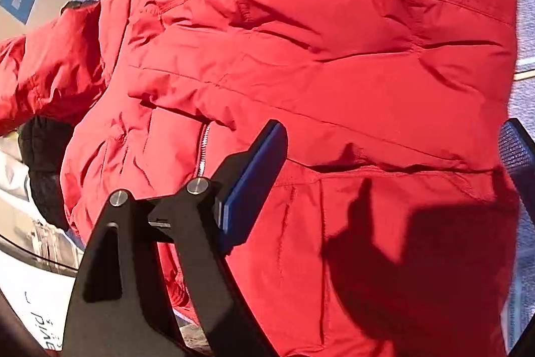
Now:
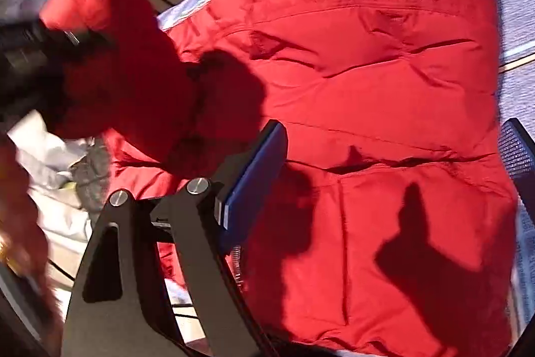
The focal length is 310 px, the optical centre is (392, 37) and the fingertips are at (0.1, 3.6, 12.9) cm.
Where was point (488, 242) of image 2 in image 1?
[487, 260]
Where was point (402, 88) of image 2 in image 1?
[411, 86]
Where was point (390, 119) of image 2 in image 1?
[396, 118]
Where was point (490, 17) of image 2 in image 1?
[513, 22]
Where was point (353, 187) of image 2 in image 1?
[336, 190]
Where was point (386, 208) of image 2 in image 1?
[377, 217]
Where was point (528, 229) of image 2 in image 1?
[523, 248]
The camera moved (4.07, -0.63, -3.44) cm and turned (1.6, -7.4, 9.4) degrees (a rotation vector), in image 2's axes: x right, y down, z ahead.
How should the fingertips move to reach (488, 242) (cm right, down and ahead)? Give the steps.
Same point in image 1: (487, 260)
Lens distortion: too large to triangulate
Estimated depth ≈ 18.4 cm
Right of the camera ≈ 7.1 cm
Down from the camera ≈ 15.1 cm
Offset = (right, down, depth) - fingertips = (7.1, 15.1, 18.4) - (0.1, 3.6, 12.9) = (7.0, 11.5, 5.5) cm
Is that point where the fingertips would close? no
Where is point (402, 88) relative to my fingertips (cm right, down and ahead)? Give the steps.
Same point in image 1: (411, 86)
Lens distortion: small
Without the rotation = (411, 86) rotated by (-1.6, 7.4, -9.4) degrees = (460, 89)
Shift in x = 460 - 402 = 58 px
Pixels from centre = 460 - 392 = 68 px
Depth = (focal length × move right - pixels from centre × move ahead) / shift = (310 × 4.07 - 68 × (-3.44)) / 58 = (1261.7 - (-233.92)) / 58 = 1495.62 / 58 = 25.8 cm
Right of the camera = (x - centre x) × depth / focal length = (402 - 392) × 25.8 / 310 = 0.8 cm
Down from the camera = (y - centre y) × depth / focal length = (88 - 37) × 25.8 / 310 = 4.2 cm
Offset = (right, down, depth) - fingertips = (0.8, 4.2, 25.8) - (0.1, 3.6, 12.9) = (0.7, 0.6, 12.9) cm
Is that point where the fingertips would close? no
